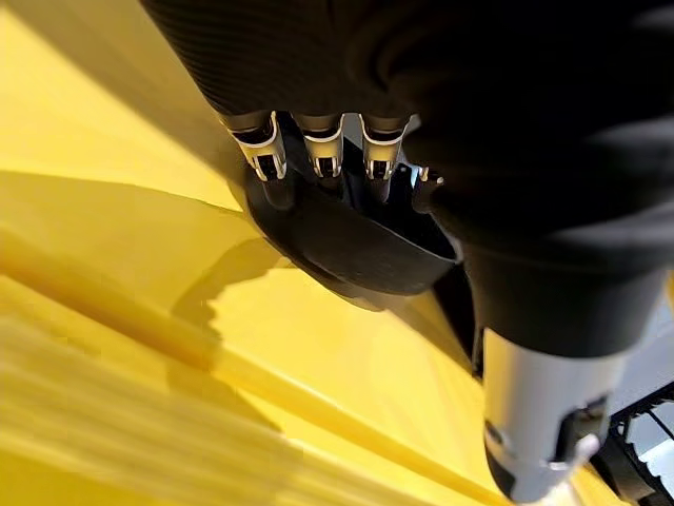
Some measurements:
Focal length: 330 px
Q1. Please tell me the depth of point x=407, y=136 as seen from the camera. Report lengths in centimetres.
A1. 6.5

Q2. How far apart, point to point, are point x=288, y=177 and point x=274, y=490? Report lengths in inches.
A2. 5.1

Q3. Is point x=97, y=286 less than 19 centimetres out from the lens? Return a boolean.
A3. true

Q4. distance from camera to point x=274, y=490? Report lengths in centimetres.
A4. 11.0

